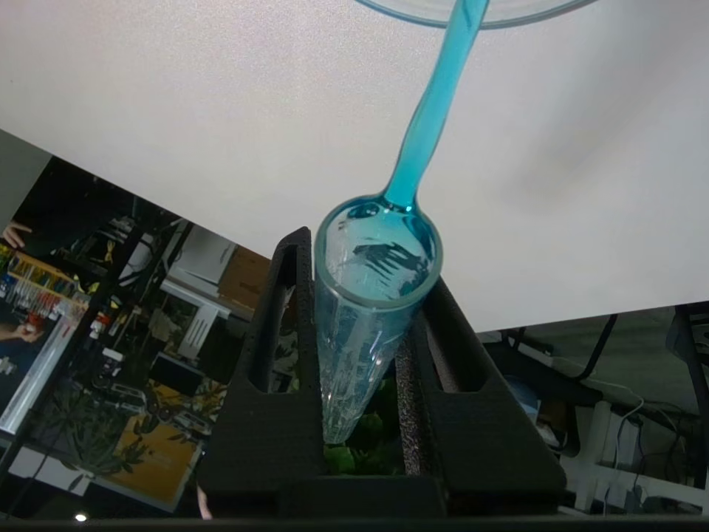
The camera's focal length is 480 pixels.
The depth at pixel x=26, y=299 is 2.0 meters.
The actual distance between pixel x=60, y=468 and pixel x=179, y=321 is close to 1.3 meters.
The camera is separated from pixel x=127, y=447 by 3.0 meters.
In this image, the depth of pixel x=179, y=321 is roughly 2.9 meters.
The vector from pixel x=120, y=369 to pixel x=26, y=299 has a length of 0.6 meters.
Of pixel x=142, y=140 and pixel x=502, y=145, the more remote from the camera is pixel x=142, y=140.
Looking at pixel x=120, y=369 and pixel x=60, y=468, the one further back is pixel x=60, y=468.
